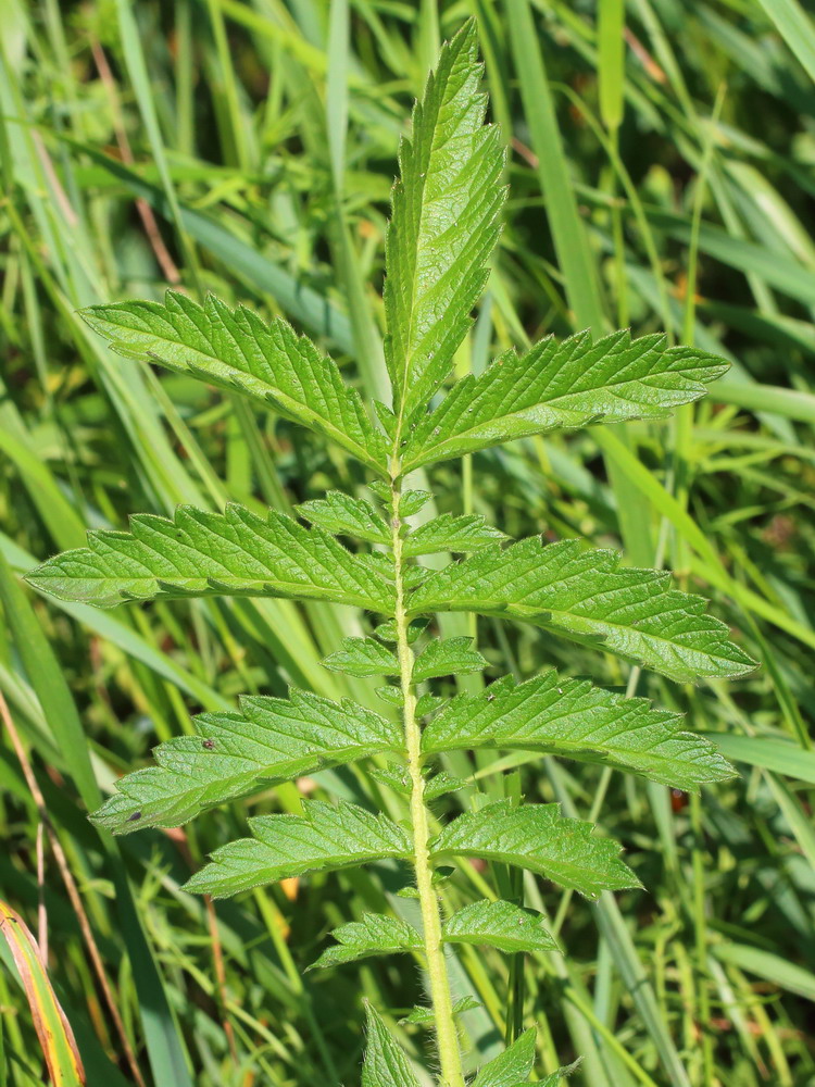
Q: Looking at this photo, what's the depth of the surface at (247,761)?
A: 193 mm
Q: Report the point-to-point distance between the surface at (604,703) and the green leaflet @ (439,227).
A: 63 mm
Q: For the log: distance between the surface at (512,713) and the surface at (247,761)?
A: 34 mm
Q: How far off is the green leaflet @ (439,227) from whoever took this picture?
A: 197 mm
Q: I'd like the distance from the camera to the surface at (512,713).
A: 196 mm
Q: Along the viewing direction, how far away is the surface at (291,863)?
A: 191 mm
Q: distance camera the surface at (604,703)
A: 193 mm
